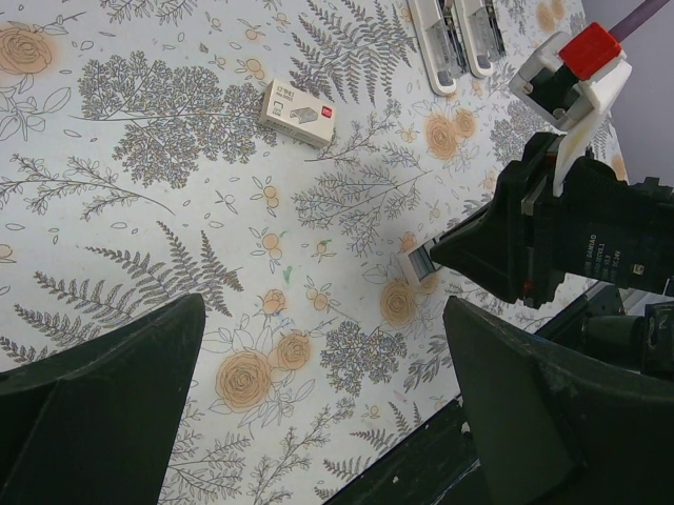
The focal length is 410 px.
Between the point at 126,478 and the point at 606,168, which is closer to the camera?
the point at 126,478

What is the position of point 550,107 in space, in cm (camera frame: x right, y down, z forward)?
(11.2, -7.5, 20.6)

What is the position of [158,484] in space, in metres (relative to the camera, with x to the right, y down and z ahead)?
(-0.046, 0.062, 0.111)

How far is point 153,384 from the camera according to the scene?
0.352 ft

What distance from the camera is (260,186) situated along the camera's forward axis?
30.1 cm

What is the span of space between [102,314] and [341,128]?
22.5cm

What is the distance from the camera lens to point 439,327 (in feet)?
1.252

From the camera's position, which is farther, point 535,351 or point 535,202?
point 535,202

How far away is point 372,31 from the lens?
37.0 centimetres

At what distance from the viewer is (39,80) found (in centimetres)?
23.5

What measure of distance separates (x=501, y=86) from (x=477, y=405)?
445mm

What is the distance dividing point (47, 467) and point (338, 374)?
0.870 ft

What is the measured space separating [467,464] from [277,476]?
19.9cm

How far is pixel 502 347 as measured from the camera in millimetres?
101

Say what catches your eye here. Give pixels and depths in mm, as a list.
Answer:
- small cardboard staple box (298,113): 304 mm

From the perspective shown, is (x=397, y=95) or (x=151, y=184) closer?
(x=151, y=184)

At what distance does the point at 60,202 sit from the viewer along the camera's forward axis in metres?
0.235

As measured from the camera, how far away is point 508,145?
1.512ft
